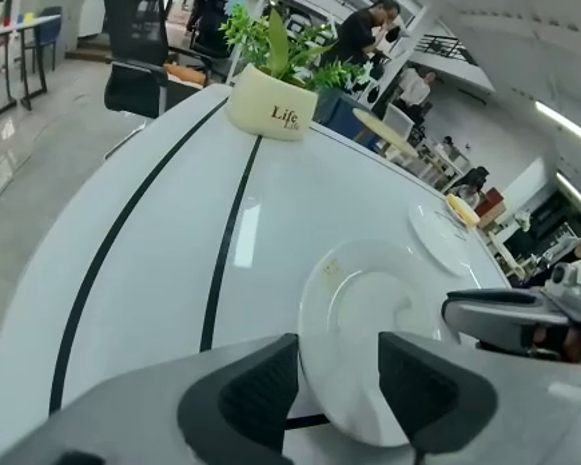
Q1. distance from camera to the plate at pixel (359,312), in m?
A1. It's 0.124 m away.

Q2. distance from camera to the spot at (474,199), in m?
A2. It's 2.174 m away.

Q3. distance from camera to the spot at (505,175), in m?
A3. It's 2.865 m away.

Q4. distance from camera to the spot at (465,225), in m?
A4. It's 0.447 m away.

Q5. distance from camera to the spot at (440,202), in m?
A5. It's 0.454 m away.

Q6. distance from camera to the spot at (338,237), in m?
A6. It's 0.200 m away.

